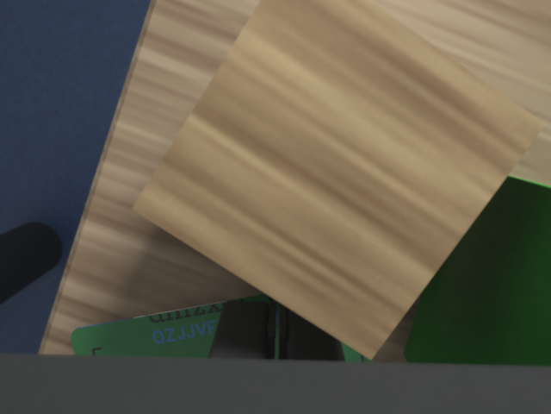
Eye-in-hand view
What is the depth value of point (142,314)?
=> 15.5 cm
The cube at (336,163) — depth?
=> 9.4 cm
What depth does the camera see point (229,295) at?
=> 15.4 cm
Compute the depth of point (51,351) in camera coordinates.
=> 15.7 cm
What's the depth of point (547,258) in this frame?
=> 9.4 cm
